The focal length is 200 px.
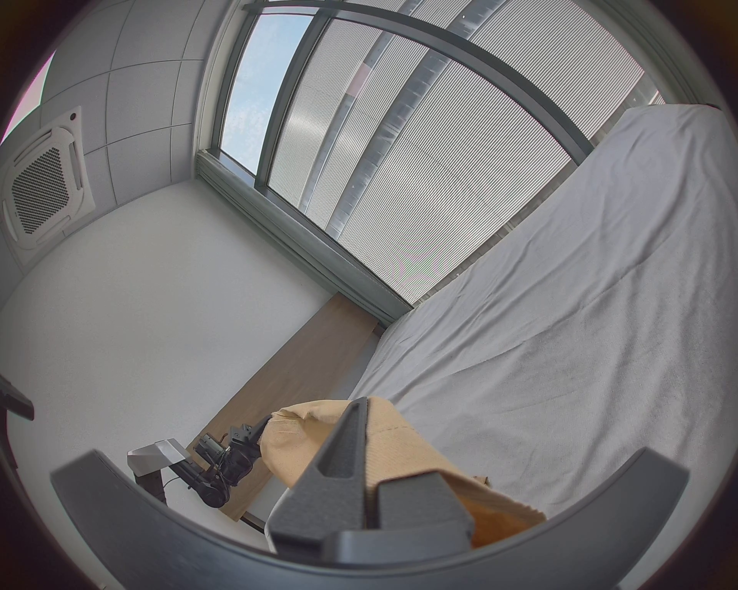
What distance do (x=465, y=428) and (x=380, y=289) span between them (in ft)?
3.609

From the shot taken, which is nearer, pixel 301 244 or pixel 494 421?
pixel 494 421

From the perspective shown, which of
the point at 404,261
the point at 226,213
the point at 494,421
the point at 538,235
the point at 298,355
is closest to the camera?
the point at 494,421

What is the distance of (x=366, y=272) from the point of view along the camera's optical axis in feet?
4.772

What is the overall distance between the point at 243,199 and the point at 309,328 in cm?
120.0

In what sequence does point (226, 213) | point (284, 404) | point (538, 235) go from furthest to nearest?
point (226, 213), point (284, 404), point (538, 235)

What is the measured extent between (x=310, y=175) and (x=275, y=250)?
67.0cm

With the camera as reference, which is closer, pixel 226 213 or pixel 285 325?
pixel 285 325

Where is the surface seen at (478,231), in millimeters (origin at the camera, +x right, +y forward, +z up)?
(607, 985, 356)

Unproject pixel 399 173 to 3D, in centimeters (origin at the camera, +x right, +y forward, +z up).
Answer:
(17.7, 102.1, 69.8)

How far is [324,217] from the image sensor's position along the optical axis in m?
1.423

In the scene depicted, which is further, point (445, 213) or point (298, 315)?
point (298, 315)

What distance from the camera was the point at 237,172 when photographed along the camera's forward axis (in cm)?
144.4

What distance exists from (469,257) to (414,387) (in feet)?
2.726

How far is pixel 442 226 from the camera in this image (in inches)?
42.16

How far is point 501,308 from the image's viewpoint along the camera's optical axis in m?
0.501

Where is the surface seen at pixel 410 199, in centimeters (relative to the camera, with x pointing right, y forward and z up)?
(24.4, 107.3, 55.8)

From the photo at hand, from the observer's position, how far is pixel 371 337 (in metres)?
1.436

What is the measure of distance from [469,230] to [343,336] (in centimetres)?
102.3

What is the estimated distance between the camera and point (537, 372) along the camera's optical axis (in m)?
0.273

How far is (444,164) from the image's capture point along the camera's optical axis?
89.0cm

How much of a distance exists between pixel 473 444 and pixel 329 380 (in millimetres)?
960

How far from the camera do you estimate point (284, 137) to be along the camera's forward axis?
1.187 m
